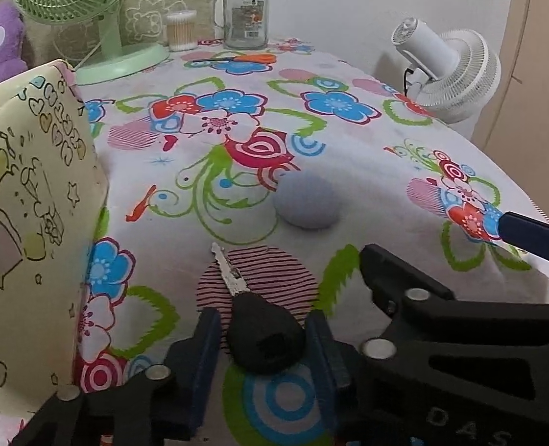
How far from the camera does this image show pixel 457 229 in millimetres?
174

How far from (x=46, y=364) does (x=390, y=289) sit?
0.126 meters

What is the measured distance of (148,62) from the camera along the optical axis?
393 millimetres

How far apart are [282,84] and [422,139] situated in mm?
170

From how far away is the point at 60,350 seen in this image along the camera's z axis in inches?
3.47

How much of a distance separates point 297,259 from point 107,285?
0.098m

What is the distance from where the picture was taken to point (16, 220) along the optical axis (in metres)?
0.074

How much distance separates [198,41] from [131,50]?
0.505ft

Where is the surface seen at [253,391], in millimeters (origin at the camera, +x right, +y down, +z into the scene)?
(-8, 66, 104)

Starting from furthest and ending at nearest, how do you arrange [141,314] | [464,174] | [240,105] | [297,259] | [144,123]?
1. [240,105]
2. [144,123]
3. [464,174]
4. [297,259]
5. [141,314]

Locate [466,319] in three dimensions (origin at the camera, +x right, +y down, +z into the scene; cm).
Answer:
(5.1, 2.5, 6.5)

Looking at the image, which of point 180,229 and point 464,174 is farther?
point 464,174

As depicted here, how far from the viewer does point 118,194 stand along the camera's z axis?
0.180m

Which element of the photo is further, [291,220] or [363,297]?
[291,220]

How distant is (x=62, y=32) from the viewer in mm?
387

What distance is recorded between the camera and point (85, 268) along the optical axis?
13.3cm

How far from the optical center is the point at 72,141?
0.410 ft

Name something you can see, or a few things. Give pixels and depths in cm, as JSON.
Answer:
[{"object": "black-headed key", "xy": [263, 337], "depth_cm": 11.3}, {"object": "flowered worktop", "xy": [353, 151], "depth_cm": 22.8}]
